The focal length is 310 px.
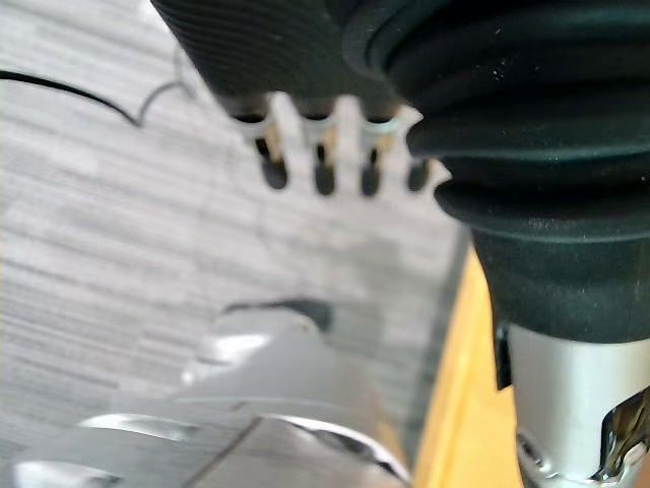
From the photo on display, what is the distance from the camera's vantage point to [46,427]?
1.523ft

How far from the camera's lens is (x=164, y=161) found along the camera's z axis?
1.786 feet

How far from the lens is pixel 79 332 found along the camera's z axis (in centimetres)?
48.9

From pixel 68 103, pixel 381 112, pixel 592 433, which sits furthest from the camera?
pixel 68 103

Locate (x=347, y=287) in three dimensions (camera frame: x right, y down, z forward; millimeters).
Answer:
(26, 65, 577)

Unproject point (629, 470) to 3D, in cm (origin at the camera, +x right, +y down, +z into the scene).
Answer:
(7.8, 5.7, 7.8)

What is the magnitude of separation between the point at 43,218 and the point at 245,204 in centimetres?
32.3

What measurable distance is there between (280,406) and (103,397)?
512 mm

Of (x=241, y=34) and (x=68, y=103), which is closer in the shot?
(x=241, y=34)

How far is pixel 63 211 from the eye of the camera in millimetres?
505

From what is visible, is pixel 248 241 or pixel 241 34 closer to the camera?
pixel 241 34

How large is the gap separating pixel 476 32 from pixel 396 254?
0.564 m

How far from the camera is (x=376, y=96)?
4.18 inches

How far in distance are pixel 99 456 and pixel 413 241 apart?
1.870ft

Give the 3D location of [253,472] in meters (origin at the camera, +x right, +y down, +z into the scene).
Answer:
(-0.029, 0.078, 0.108)

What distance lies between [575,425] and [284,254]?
517 millimetres

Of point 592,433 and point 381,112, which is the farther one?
point 381,112

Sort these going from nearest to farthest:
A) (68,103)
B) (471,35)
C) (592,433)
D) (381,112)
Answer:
(471,35)
(592,433)
(381,112)
(68,103)

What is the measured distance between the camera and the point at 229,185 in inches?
22.08

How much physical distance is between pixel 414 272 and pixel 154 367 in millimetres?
490

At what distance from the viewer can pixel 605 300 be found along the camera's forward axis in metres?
0.061

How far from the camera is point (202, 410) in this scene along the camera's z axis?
5.31 inches

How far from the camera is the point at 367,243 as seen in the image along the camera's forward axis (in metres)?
0.596
